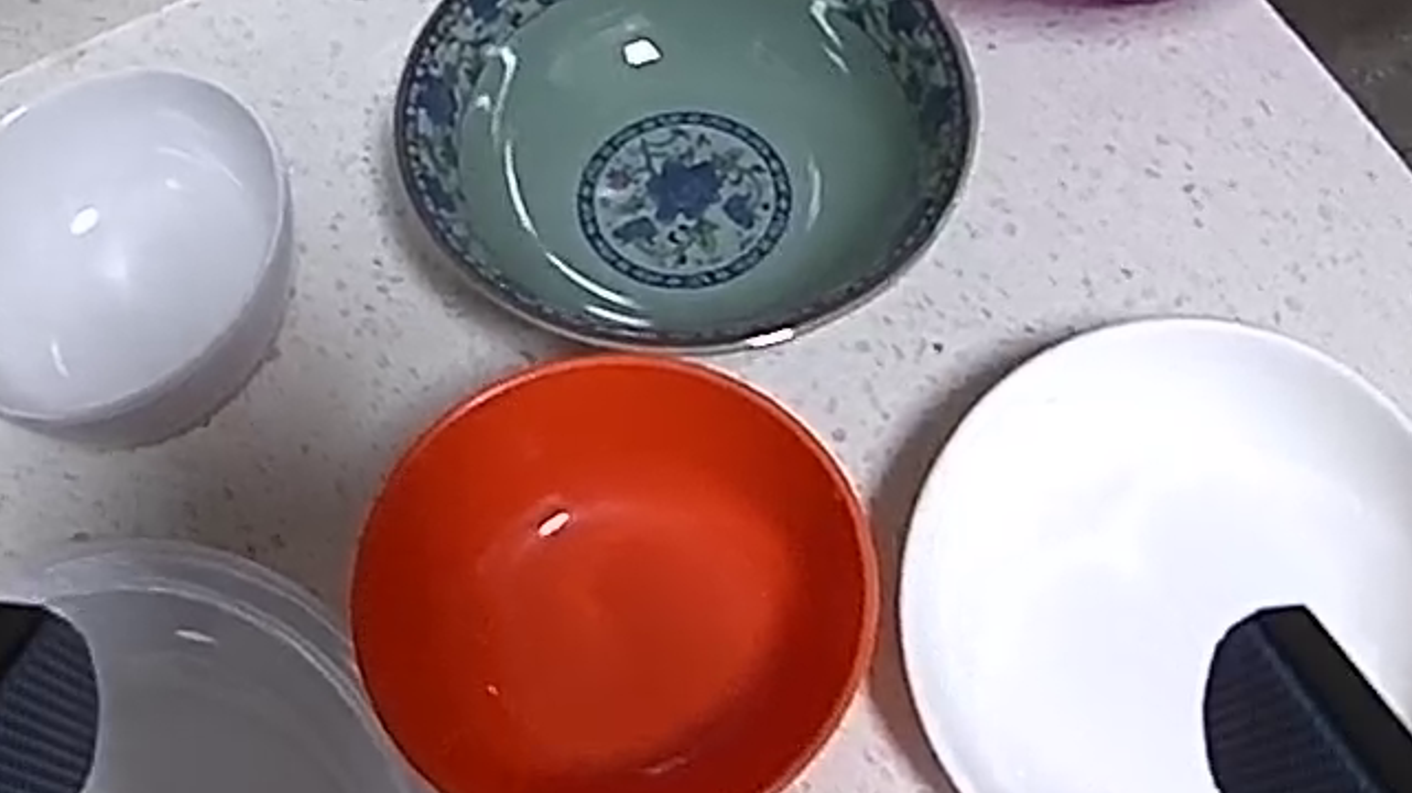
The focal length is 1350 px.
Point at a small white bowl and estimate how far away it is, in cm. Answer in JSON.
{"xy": [109, 241], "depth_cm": 38.5}
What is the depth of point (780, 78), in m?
0.390
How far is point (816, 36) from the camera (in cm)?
38.4
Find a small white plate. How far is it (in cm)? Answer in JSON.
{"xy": [1172, 479], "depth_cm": 31.9}
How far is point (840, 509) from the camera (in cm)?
28.5
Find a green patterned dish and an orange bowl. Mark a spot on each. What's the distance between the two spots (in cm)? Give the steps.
Green patterned dish: pixel (683, 122), depth ≈ 39.3 cm
Orange bowl: pixel (611, 598), depth ≈ 31.5 cm
Gap across the image ≈ 12.1 cm
Depth gap = 39.3 - 31.5 = 7.8 cm
Total distance = √(gap across the image² + depth gap²) = √(12.1² + 7.8²) = 14.4 cm
